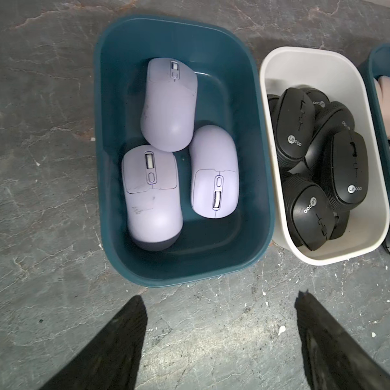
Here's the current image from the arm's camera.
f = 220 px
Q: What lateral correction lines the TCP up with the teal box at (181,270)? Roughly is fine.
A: 4 cm to the left to line up with the teal box at (181,270).
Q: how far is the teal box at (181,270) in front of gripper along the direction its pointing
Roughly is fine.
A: Approx. 10 cm.
